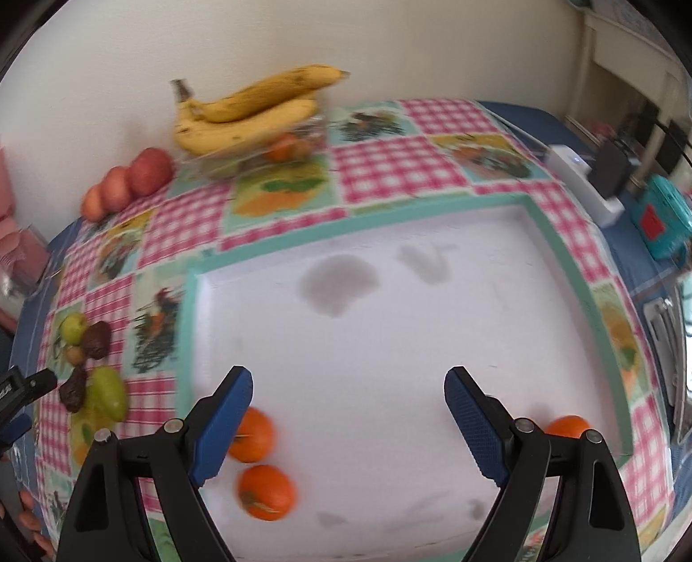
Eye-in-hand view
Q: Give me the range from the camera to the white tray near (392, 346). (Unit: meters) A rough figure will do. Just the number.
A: 0.17
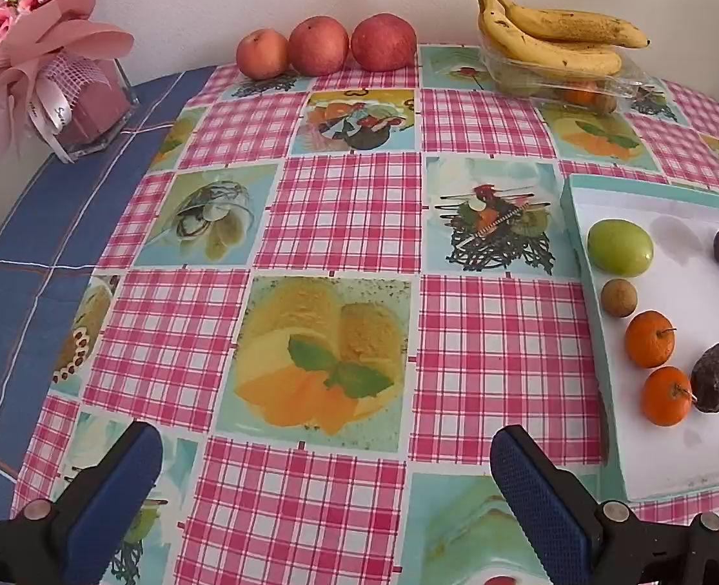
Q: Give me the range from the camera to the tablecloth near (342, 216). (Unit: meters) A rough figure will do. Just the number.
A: 0.31
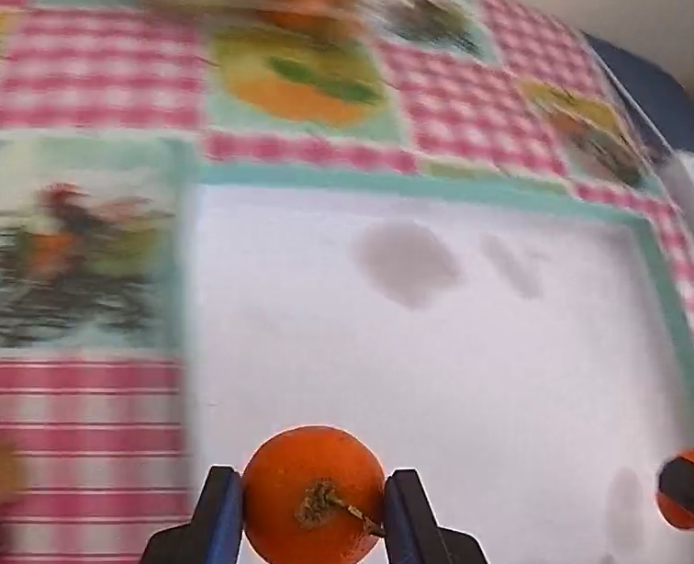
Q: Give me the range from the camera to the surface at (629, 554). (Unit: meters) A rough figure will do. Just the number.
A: 0.26
